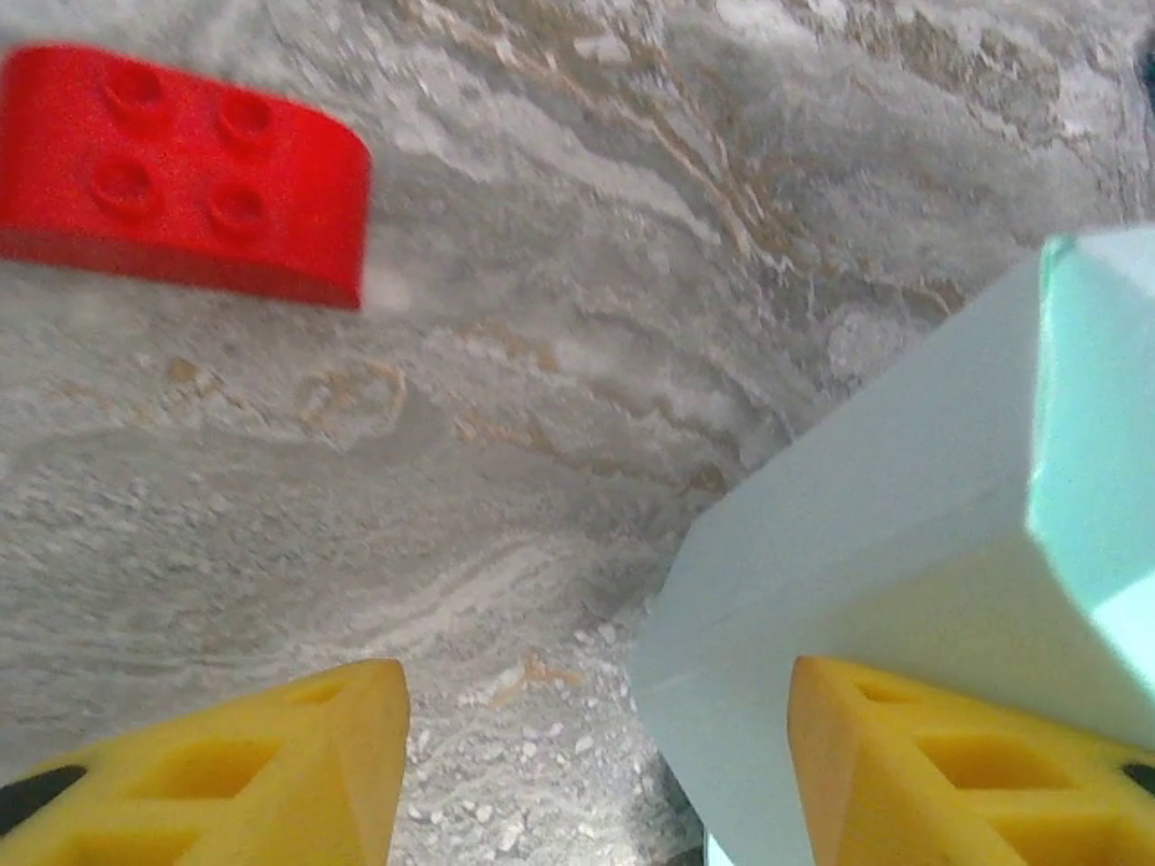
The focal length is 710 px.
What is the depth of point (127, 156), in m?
0.113
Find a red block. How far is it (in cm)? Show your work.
Pixel: (183, 172)
Endpoints: (167, 279), (197, 76)
Apparent size = sqrt((197 - 167)^2 + (279 - 76)^2) = 205 px
True size ≈ 3.5 cm
Depth = focal length * true size / apparent size = 710 * 3.5 / 205 = 12.1 cm
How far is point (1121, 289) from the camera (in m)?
0.082
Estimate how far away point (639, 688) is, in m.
0.145
